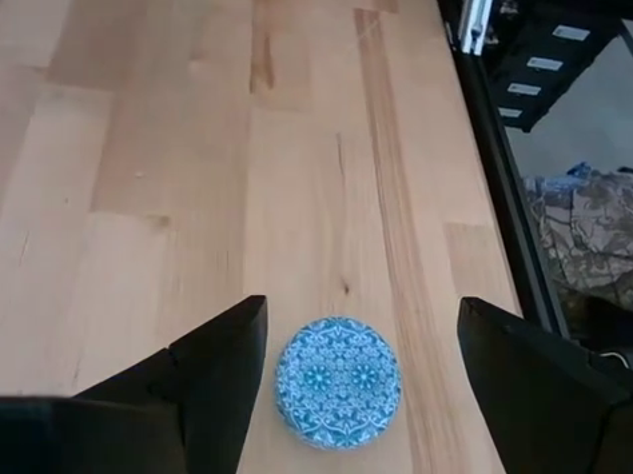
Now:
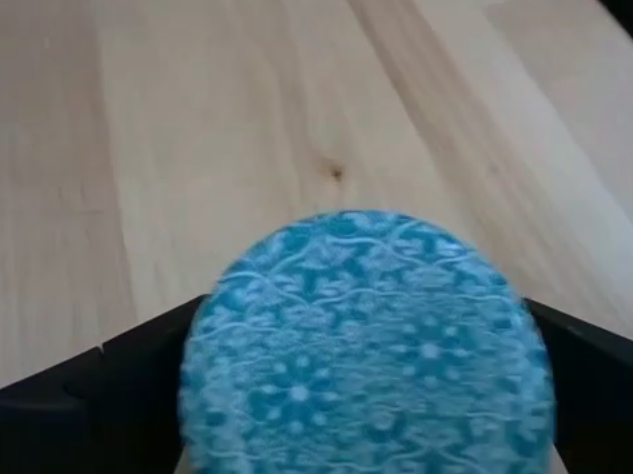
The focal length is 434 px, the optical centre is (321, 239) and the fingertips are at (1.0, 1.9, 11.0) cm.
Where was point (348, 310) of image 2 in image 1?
[341, 355]
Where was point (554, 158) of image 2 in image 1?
[447, 316]
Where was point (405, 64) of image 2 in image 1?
[395, 241]
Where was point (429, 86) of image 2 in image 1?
[402, 257]
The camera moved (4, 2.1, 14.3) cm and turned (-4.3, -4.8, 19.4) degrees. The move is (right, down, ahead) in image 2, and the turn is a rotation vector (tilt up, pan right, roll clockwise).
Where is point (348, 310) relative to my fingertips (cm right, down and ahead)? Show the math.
Same point in image 1: (341, 355)
Lens distortion: small
With the camera's turn undone = (341, 355) rotated by (4.3, 4.8, -19.4) degrees = (408, 303)
Shift in x = 408 - 348 = 60 px
Pixels from centre = 408 - 321 = 87 px
Depth = (focal length × move right - pixels from centre × move ahead) / shift = (434 × 4 - 87 × 14.3) / 60 = (1736 - 1244.1) / 60 = 491.9 / 60 = 8.2 cm
Right of the camera = (x - centre x) × depth / focal length = (348 - 321) × 8.2 / 434 = 0.5 cm
Down from the camera = (y - centre y) × depth / focal length = (310 - 239) × 8.2 / 434 = 1.3 cm
From the fingertips = (right, down, depth) - fingertips = (0.5, 1.3, 8.2) - (1.0, 1.9, 11.0) = (-0.5, -0.6, -2.8) cm
Between the fingers? maybe
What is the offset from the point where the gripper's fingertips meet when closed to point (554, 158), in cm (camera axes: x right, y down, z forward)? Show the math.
Same point in image 1: (447, 316)
Lens distortion: small
With the camera's turn undone = (447, 316) rotated by (4.3, 4.8, -19.4) degrees = (499, 232)
Shift in y = 232 - 158 = 74 px
Pixels from centre = 232 - 239 = -7 px
Depth = (focal length × move down - pixels from centre × move ahead) / shift = (434 × 2.1 - (-7) × 14.3) / 74 = (911.4 - (-100.1)) / 74 = 1011.5 / 74 = 13.7 cm
Right of the camera = (x - centre x) × depth / focal length = (554 - 321) × 13.7 / 434 = 7.4 cm
Down from the camera = (y - centre y) × depth / focal length = (158 - 239) × 13.7 / 434 = -2.6 cm
From the fingertips = (right, down, depth) - fingertips = (7.4, -2.6, 13.7) - (1.0, 1.9, 11.0) = (6.4, -4.5, 2.7) cm
Between the fingers? no
